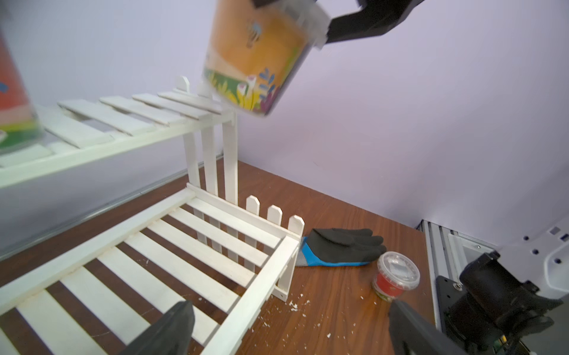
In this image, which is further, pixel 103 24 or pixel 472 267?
pixel 103 24

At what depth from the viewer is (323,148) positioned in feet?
2.069

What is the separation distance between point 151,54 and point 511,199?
930 mm

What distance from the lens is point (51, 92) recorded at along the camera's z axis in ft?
1.194

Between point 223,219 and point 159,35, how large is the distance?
1.552 feet

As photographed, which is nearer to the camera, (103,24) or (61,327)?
(61,327)

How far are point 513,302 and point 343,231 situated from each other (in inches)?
11.14

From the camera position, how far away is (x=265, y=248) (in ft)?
0.937

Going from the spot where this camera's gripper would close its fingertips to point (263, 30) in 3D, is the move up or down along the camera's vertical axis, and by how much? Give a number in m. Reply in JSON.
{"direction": "up", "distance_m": 0.129}

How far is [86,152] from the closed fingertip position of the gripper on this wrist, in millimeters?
144

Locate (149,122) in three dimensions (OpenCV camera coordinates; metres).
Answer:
(-0.120, -0.059, 0.177)

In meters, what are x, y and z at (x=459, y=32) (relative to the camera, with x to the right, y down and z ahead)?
(0.357, -0.309, 0.411)

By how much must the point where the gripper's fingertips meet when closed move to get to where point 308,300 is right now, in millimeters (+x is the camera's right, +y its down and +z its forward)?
(43, 129, 263)

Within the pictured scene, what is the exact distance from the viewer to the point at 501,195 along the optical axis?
0.492m

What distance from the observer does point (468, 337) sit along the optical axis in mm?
321

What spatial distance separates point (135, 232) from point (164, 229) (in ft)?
0.107

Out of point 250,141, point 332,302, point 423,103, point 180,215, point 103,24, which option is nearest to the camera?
point 180,215

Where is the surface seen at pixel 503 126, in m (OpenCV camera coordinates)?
(0.482, -0.139, 0.440)

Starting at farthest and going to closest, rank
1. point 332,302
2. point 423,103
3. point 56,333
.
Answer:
point 423,103 → point 332,302 → point 56,333

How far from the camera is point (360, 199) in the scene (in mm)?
649

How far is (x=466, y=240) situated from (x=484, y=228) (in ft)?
0.166

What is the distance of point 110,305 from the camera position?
0.190 metres

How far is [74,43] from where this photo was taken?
0.365 m

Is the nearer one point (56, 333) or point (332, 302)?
point (56, 333)

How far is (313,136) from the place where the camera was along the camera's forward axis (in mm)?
628

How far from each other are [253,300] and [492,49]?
0.615 meters

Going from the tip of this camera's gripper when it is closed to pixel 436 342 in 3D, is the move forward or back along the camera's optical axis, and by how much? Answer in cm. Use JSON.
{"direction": "back", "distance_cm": 2.9}
